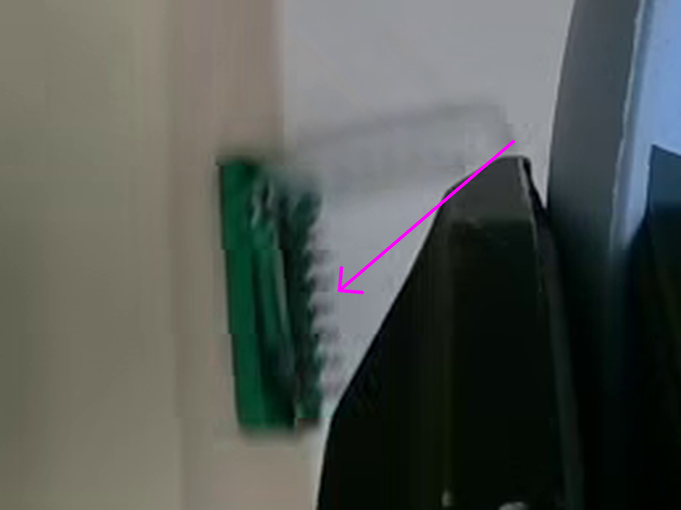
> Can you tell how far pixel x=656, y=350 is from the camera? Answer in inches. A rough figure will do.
3 inches
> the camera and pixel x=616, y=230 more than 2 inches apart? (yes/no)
Yes
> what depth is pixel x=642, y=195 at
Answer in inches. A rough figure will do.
3 inches
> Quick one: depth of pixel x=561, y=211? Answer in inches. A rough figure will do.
3 inches
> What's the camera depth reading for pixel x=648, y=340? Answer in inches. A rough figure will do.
3 inches
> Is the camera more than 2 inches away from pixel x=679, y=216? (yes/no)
Yes
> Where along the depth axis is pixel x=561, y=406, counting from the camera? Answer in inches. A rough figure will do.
3 inches
